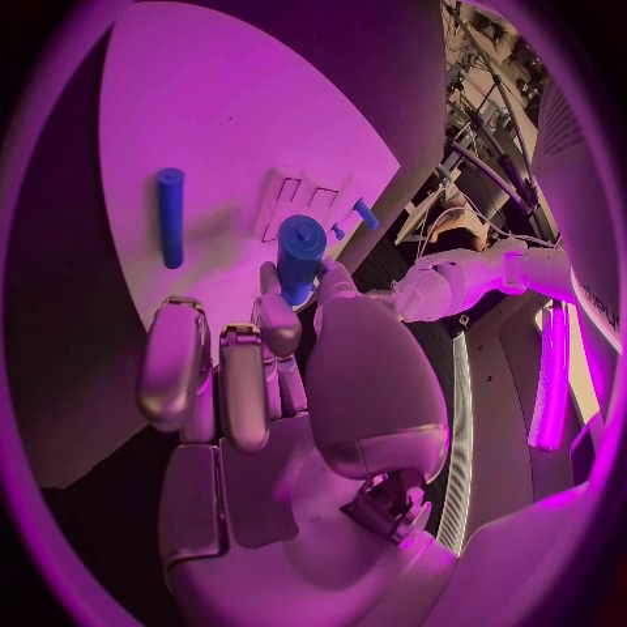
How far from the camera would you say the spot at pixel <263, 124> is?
0.082 metres.
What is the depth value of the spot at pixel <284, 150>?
0.108 metres.
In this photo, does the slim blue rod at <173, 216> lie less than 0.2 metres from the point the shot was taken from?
Yep.
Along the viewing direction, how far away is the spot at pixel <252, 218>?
0.140 metres.
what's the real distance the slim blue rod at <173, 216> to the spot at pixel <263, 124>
0.068 metres.
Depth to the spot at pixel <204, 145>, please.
0.068 metres.
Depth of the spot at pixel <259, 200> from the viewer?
0.129 metres.
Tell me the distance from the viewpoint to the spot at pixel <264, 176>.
0.115 metres.
